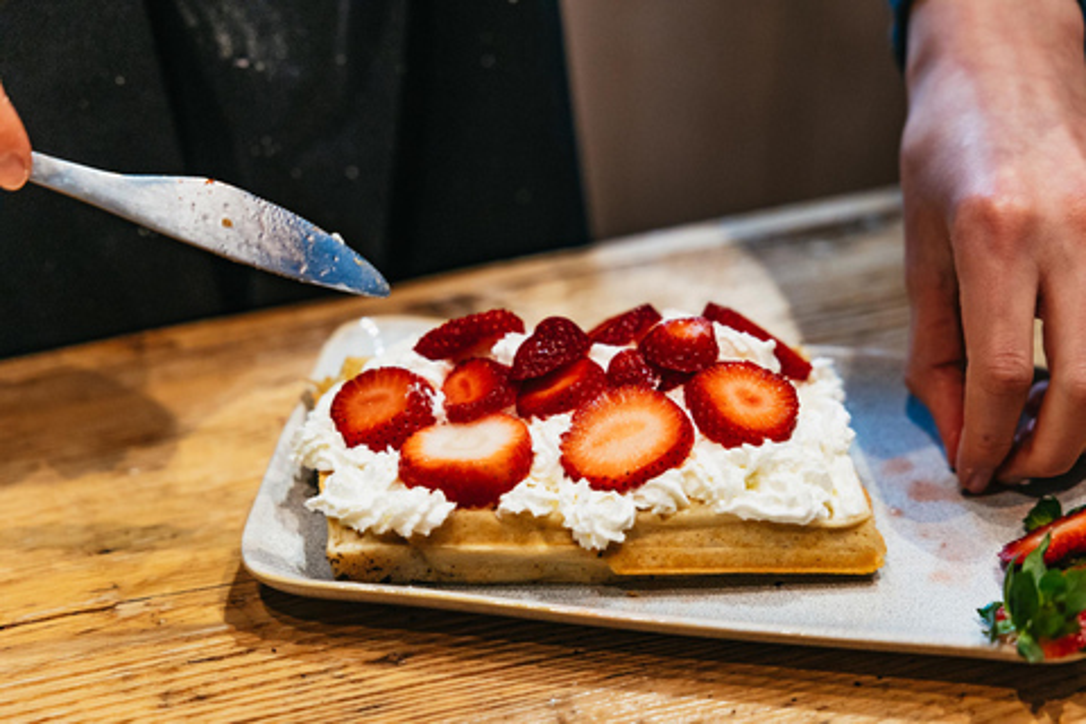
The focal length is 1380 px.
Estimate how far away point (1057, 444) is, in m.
0.40
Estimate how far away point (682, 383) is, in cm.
42.6
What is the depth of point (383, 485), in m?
0.40
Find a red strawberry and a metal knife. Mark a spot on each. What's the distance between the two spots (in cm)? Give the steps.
Red strawberry: pixel (469, 458), depth ≈ 39.7 cm
Metal knife: pixel (220, 222), depth ≈ 39.2 cm
Offset across the image ≈ 9.7 cm
Depth offset = 39.7 − 39.2 = 0.5 cm
Straight-line distance = √(offset across the image² + depth offset²) = √(9.7² + 0.5²) = 9.7 cm
